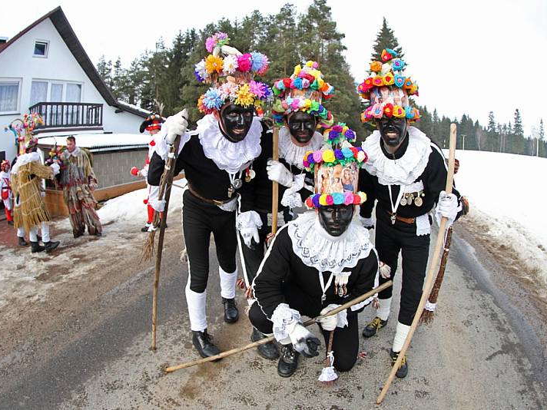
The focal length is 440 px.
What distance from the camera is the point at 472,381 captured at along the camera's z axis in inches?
144

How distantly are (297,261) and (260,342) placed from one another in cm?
68

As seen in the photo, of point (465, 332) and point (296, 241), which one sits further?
point (465, 332)

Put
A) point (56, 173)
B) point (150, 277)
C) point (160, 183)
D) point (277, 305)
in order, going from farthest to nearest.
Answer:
point (56, 173)
point (150, 277)
point (160, 183)
point (277, 305)

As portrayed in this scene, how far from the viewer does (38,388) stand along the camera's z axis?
356 centimetres

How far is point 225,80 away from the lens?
3751 millimetres

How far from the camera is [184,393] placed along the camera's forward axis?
11.5 feet

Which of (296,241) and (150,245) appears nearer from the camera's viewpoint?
(296,241)

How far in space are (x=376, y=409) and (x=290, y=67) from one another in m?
22.3

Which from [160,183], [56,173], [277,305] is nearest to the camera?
[277,305]

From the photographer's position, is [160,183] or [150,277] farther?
[150,277]

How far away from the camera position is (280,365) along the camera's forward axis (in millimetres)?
3791

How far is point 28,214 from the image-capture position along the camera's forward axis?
274 inches

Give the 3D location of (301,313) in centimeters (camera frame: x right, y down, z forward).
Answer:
(23, 89, 361)

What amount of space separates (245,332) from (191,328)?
567mm

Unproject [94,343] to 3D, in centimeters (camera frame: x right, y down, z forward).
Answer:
(-172, 134, 421)

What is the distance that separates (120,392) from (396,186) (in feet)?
9.21

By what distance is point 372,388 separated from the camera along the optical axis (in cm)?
361

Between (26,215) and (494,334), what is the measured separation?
6713mm

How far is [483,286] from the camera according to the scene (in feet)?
18.4

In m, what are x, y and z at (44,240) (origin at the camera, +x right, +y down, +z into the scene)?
(-3.70, 0.58, 7.05)

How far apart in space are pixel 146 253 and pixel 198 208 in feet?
2.62

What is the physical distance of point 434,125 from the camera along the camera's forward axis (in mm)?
71341
